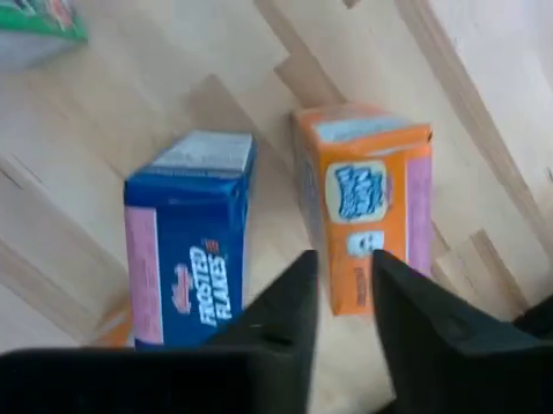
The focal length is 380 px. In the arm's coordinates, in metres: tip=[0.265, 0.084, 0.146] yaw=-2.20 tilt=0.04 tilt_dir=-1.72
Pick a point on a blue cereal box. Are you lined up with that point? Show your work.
Blue cereal box: at (186, 192)
Spot straight below the gripper: (342, 226)
Error right in the picture ≈ -0.055 m
Error up in the picture ≈ 0.013 m
Picture right, in the arm's axes = (cos(yaw), sin(yaw)) = (cos(-2.20), sin(-2.20)) = (-0.589, -0.808)
Picture up, in the arm's axes = (-sin(yaw), cos(yaw)) = (0.808, -0.589)
Move = error right * picture right + error up * picture up = -0.055 * (-0.589, -0.808) + 0.013 * (0.808, -0.589) = (0.043, 0.037) m
Target = tip + move = (0.265, 0.084) + (0.043, 0.037) = (0.308, 0.121) m
Length of the move = sqrt(0.043^2 + 0.037^2) = 0.057 m
Lined up (within 0.02 m)? 0.057 >= 0.02, so no
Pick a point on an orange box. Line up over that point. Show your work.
Orange box: at (363, 165)
Spot straight below the gripper: (342, 226)
Error right in the picture ≈ 0.007 m
Error up in the picture ≈ 0.023 m
Picture right, in the arm's axes = (cos(yaw), sin(yaw)) = (cos(-2.20), sin(-2.20)) = (-0.589, -0.808)
Picture up, in the arm's axes = (-sin(yaw), cos(yaw)) = (0.808, -0.589)
Move = error right * picture right + error up * picture up = 0.007 * (-0.589, -0.808) + 0.023 * (0.808, -0.589) = (0.014, -0.019) m
Target = tip + move = (0.265, 0.084) + (0.014, -0.019) = (0.279, 0.065) m
Length of the move = sqrt(0.014^2 + (-0.019)^2) = 0.024 m
Lined up before the move (within 0.02 m)? 0.024 >= 0.02, so no
